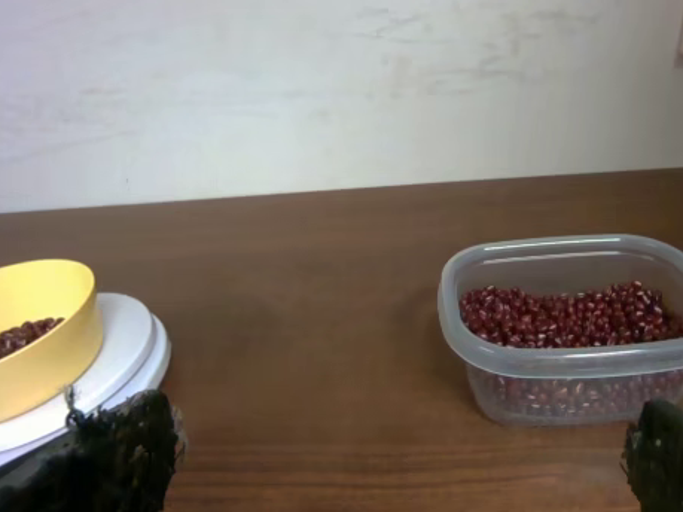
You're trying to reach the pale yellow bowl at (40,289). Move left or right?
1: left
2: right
1
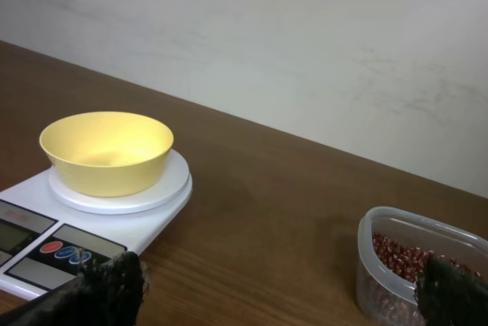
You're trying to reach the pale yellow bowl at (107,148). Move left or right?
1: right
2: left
2
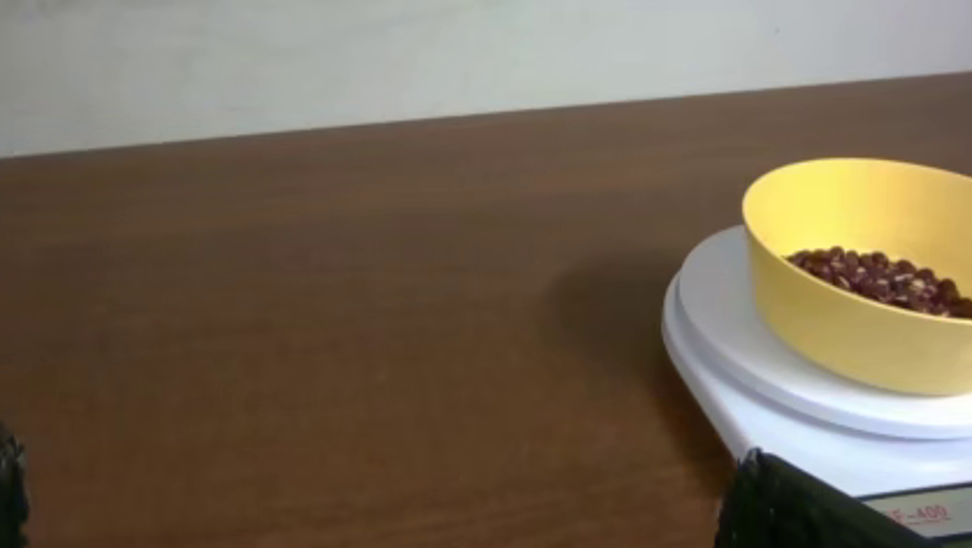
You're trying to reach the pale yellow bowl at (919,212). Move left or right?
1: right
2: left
1
